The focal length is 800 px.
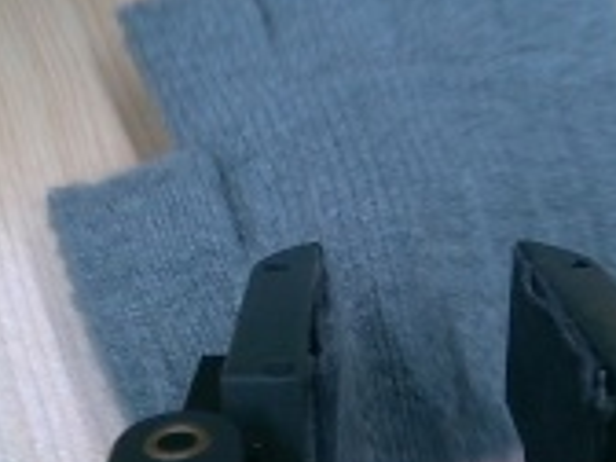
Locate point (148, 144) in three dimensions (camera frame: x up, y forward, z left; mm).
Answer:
(17, 162, 32)

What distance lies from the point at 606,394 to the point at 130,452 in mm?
42

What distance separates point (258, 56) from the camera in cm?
14.8

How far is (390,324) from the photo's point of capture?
0.121m

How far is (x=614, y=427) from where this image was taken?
6.9cm

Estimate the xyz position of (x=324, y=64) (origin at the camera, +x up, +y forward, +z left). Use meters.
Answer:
(0.031, 0.147, -0.003)

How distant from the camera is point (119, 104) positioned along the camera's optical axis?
165 mm

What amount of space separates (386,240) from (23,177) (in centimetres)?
7.7

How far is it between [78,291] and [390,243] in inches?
2.04

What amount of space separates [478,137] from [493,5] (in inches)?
1.19

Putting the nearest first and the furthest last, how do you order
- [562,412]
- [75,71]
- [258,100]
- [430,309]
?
[562,412]
[430,309]
[258,100]
[75,71]

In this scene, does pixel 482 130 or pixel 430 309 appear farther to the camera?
pixel 482 130

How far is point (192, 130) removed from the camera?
14.4 cm

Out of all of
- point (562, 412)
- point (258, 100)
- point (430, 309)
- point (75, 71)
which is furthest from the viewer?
point (75, 71)

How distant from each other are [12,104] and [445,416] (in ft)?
0.350

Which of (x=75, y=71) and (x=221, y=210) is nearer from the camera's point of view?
(x=221, y=210)

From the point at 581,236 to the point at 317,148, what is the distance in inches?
1.91

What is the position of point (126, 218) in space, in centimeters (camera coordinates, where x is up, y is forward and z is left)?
(0.2, 13.7, 3.0)

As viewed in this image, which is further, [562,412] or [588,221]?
[588,221]

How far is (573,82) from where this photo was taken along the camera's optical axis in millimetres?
153

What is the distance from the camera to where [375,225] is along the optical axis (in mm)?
131

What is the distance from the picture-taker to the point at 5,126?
0.164 m

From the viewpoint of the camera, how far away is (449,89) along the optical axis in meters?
0.148
